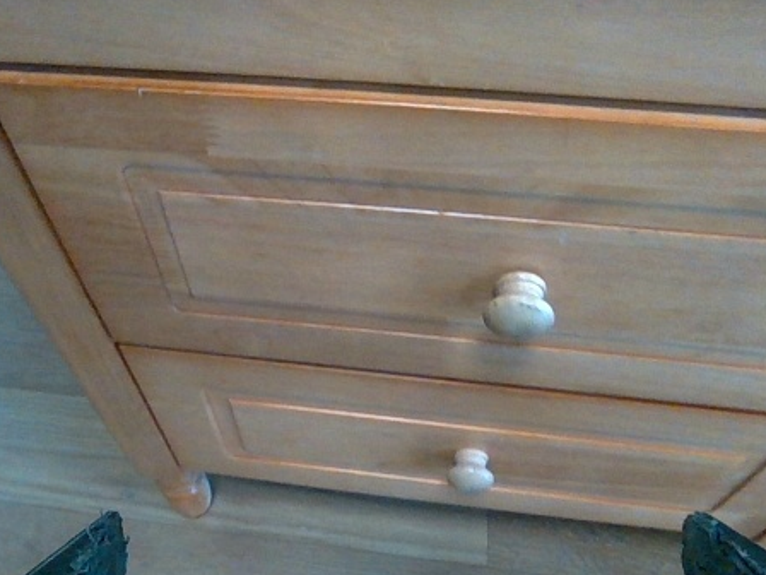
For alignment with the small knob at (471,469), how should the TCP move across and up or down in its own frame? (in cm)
6.2 cm right / 15.1 cm down
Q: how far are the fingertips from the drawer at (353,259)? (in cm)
around 16.9 cm
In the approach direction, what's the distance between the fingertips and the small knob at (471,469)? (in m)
around 0.211 m
